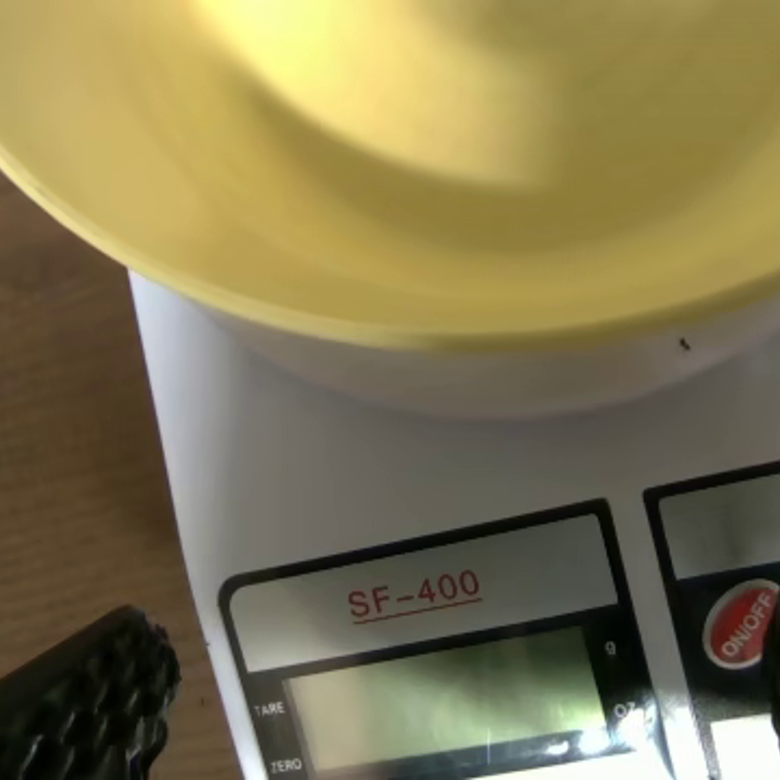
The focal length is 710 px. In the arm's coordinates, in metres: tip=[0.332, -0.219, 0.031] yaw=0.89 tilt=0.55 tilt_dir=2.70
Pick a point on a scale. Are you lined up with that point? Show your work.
Scale: pixel (417, 488)
Going straight down, the gripper lands at: (474, 611)
Gap right in the picture ≈ -0.009 m
Gap up in the picture ≈ 0.020 m
Picture right, in the arm's axes = (cos(yaw), sin(yaw)) = (cos(0.89), sin(0.89)) = (0.629, 0.777)
Picture up, in the arm's axes = (-sin(yaw), cos(yaw)) = (-0.777, 0.629)
Move = gap right * picture right + gap up * picture up = -0.009 * (0.629, 0.777) + 0.020 * (-0.777, 0.629) = (-0.021, 0.006) m
New position = tip + move = (0.332, -0.219) + (-0.021, 0.006) = (0.311, -0.213) m
Distance to move = sqrt((-0.021)^2 + 0.006^2) = 0.022 m
Lined up (within 0.02 m)? 0.022 >= 0.02, so no
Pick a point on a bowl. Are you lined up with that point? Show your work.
Bowl: pixel (501, 174)
Going straight down, the gripper lands at: (474, 611)
Gap right in the picture ≈ 0.006 m
Gap up in the picture ≈ 0.064 m
Picture right, in the arm's axes = (cos(yaw), sin(yaw)) = (cos(0.89), sin(0.89)) = (0.629, 0.777)
Picture up, in the arm's axes = (-sin(yaw), cos(yaw)) = (-0.777, 0.629)
Move = gap right * picture right + gap up * picture up = 0.006 * (0.629, 0.777) + 0.064 * (-0.777, 0.629) = (-0.046, 0.045) m
New position = tip + move = (0.332, -0.219) + (-0.046, 0.045) = (0.286, -0.174) m
Distance to move = sqrt((-0.046)^2 + 0.045^2) = 0.064 m
Lined up (within 0.02 m)? 0.064 >= 0.02, so no
